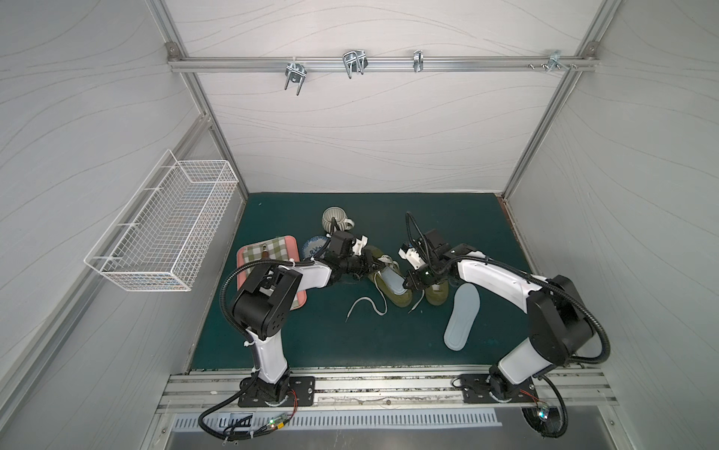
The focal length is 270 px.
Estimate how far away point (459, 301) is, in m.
0.92
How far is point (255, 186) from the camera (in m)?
1.23
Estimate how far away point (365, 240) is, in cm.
92.5
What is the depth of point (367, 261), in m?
0.83
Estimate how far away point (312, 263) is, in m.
0.69
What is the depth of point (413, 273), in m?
0.79
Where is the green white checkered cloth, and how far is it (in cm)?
(277, 249), 103.7 cm
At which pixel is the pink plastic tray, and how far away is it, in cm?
(292, 243), 106.3 cm
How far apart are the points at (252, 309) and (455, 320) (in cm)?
63.6
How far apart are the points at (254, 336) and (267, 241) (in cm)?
56.8
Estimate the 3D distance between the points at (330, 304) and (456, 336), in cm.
41.0
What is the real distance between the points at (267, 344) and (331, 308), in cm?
37.2
